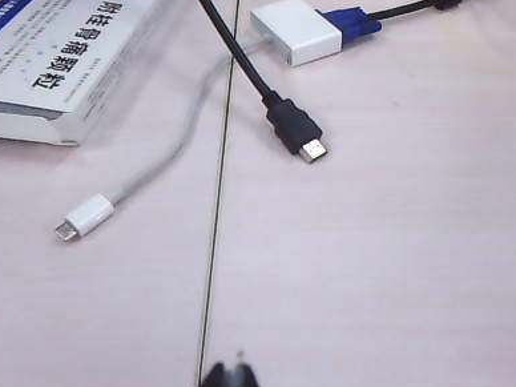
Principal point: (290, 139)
(1) Give me the position of the black plug, taking the gripper's closed fingertip point as the reference, in centimeters along the camera axes (x right, y down, z forward).
Solution: (1.4, -4.2, 22.6)
(2) Could you estimate how far the white-and-blue adapter is from the gripper's fingertips in each direction? Please give signed x, y, z in centimeters, where the axes are x right, y down, z forward.
Solution: (2.0, -11.2, 30.5)
